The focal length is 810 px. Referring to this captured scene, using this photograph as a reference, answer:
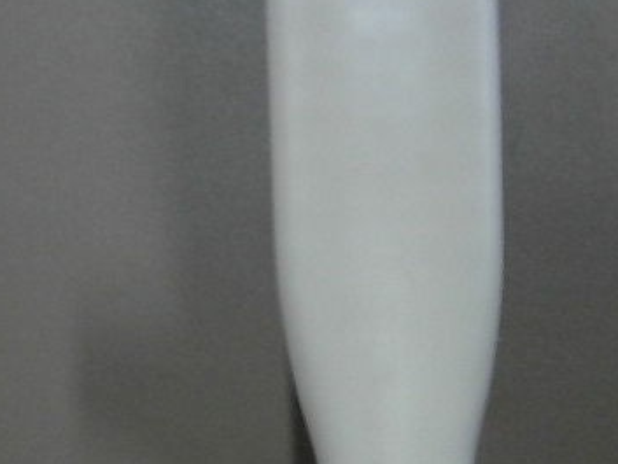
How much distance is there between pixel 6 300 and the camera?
219mm

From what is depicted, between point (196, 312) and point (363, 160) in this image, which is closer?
point (363, 160)

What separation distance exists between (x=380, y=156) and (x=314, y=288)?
2.4cm

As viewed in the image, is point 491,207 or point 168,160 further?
point 168,160

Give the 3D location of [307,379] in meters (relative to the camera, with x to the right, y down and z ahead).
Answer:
(0.000, 0.024, 0.132)

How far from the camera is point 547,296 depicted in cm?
21.2

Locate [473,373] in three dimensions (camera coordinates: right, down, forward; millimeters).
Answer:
(27, 23, 131)

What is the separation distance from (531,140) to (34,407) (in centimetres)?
15.1

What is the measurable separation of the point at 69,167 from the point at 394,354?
128 mm

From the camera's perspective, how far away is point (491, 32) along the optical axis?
5.50 inches

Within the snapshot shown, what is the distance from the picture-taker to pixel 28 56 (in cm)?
22.4

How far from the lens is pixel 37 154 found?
0.222m

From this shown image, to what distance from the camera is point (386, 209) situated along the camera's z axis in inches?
5.08

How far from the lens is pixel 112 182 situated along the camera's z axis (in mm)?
220

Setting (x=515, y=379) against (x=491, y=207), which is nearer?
(x=491, y=207)

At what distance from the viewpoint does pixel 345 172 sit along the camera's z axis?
0.429 ft

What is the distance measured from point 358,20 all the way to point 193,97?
0.097m

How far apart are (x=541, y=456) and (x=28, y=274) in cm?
14.5

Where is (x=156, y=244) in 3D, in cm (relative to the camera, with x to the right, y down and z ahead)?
(-4.1, 0.3, 21.8)

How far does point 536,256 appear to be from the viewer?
0.212 metres
